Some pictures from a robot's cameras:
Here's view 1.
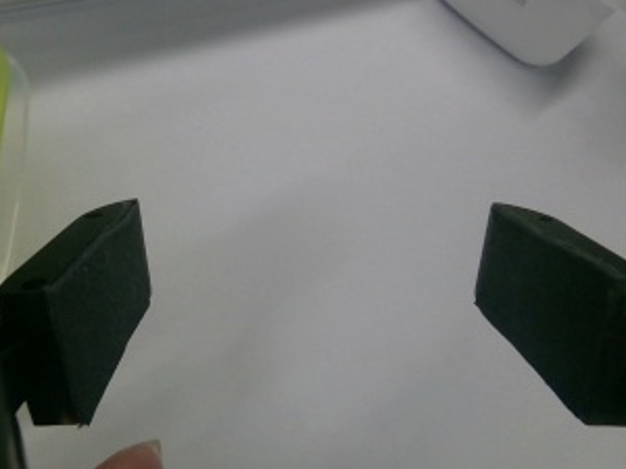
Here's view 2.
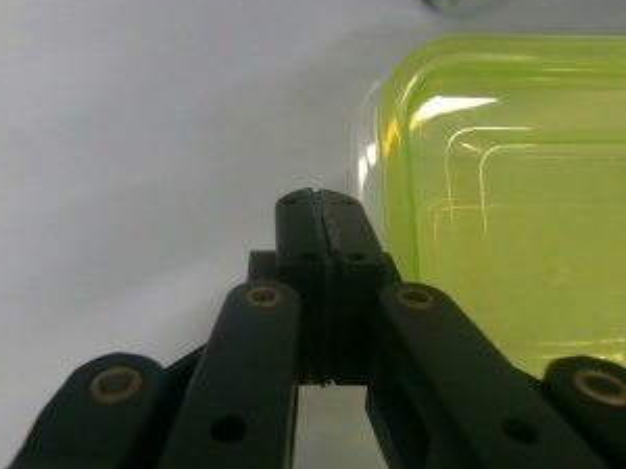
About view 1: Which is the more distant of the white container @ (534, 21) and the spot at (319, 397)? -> The white container @ (534, 21)
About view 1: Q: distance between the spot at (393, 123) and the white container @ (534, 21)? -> 121 millimetres
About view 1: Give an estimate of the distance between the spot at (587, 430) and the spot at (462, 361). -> 64 millimetres
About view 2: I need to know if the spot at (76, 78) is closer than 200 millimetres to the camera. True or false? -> True
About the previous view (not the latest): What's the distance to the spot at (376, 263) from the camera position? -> 199 millimetres
